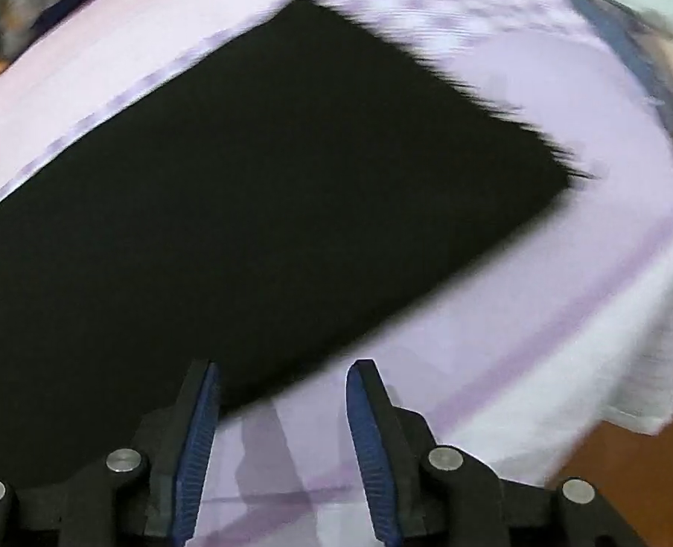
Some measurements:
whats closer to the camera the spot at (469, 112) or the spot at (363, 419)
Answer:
the spot at (363, 419)
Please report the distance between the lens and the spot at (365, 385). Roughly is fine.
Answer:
around 0.11 m
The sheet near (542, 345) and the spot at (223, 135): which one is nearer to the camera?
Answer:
the sheet near (542, 345)
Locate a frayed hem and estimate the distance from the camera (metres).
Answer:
(481, 114), 0.18 m
